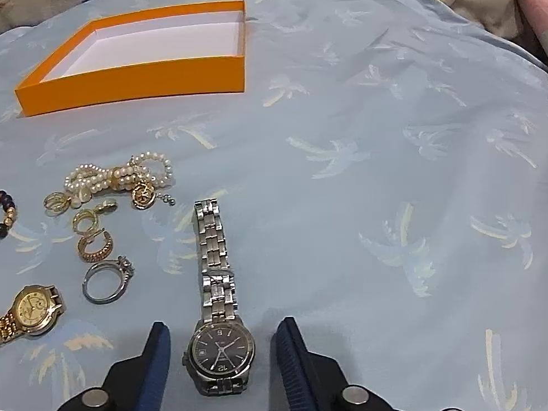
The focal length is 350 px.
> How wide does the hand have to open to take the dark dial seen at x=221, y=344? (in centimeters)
2.1
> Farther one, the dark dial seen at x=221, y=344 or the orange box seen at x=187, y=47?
orange box
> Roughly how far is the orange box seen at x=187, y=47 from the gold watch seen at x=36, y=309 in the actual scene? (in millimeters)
314
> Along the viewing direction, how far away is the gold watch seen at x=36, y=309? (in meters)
0.134
